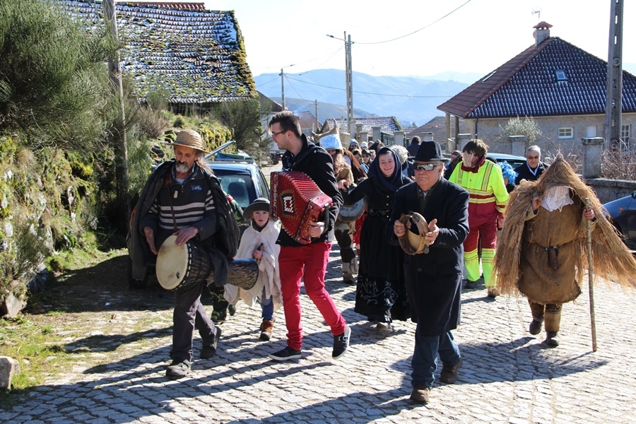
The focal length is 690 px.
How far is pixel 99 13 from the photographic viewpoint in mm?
8945

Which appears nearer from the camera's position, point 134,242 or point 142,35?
point 134,242

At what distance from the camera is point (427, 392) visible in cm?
517

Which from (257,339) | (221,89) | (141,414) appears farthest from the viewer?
(221,89)

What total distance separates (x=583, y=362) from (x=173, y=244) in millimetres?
3857

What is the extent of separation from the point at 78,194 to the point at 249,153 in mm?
12912

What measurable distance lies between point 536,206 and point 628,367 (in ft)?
5.49

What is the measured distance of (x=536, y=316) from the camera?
7043mm

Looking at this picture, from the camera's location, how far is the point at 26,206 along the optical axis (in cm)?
796

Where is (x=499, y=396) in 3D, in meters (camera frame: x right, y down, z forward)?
(1.43, 1.45, 5.42)

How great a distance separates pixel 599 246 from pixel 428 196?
2.39 meters

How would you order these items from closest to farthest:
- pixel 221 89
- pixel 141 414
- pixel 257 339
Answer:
pixel 141 414
pixel 257 339
pixel 221 89

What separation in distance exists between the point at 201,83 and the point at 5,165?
12.1 m

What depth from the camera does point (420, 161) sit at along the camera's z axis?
5359mm

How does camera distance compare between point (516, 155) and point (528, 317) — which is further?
point (516, 155)

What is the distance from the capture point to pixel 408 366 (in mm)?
6090

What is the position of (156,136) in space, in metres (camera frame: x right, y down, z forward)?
(-3.29, -1.55, 14.02)

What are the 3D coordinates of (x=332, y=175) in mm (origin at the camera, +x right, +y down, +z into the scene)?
(125, -313, 5926)

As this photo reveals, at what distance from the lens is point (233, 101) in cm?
1925

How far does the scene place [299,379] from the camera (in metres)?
5.66

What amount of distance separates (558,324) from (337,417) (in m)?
3.02

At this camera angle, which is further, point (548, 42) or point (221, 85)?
point (548, 42)

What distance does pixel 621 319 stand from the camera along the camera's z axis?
25.7 ft
